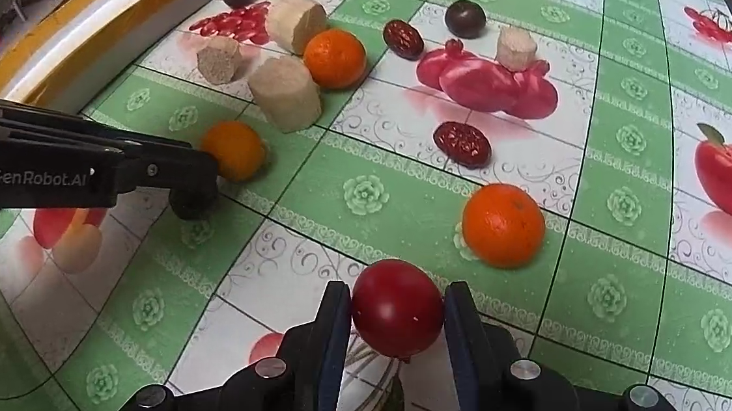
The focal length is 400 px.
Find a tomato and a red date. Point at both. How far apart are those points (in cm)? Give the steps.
Tomato: at (396, 305), depth ≈ 11.4 cm
Red date: at (462, 141), depth ≈ 18.9 cm
Gap across the image ≈ 6.6 cm
Depth gap = 18.9 - 11.4 = 7.5 cm
Total distance = √(gap across the image² + depth gap²) = √(6.6² + 7.5²) = 10.0 cm
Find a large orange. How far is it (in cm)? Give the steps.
Location: (501, 223)
Opposite edges: (472, 195), (534, 256)
Span in pixels = √((534 - 472)² + (256 - 195)²) = 87 px
Physical span ≈ 3.6 cm
Depth = focal length · physical span / span in pixels = 400 · 3.6 / 87 = 16.6 cm
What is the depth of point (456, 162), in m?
0.200
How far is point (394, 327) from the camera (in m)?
0.113
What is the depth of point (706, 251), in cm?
16.3
